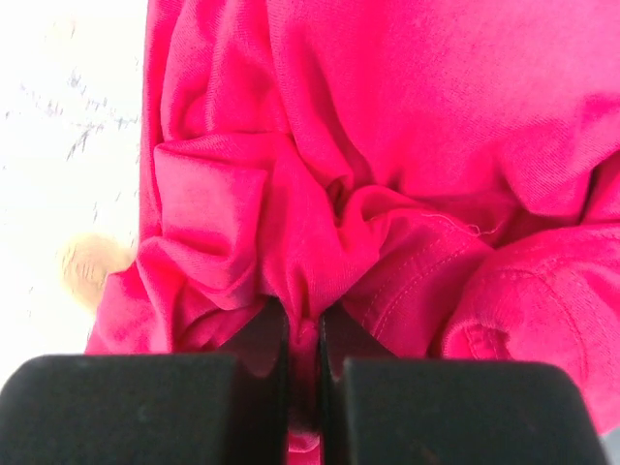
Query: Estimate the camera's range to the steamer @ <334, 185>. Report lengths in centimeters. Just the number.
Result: no steamer in view
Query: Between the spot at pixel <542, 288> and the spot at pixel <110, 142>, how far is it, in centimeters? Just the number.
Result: 15.3
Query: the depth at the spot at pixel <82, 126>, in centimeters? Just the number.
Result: 14.0
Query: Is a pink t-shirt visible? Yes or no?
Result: yes
